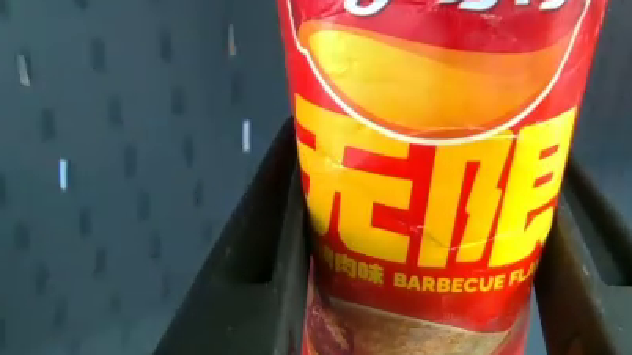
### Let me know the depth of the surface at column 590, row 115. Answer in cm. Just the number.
30.6

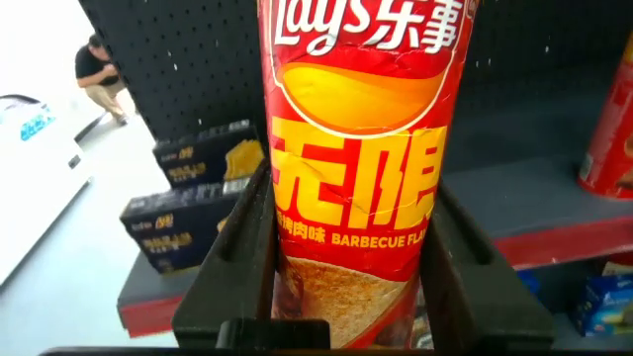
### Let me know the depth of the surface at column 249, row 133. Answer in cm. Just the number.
47.6

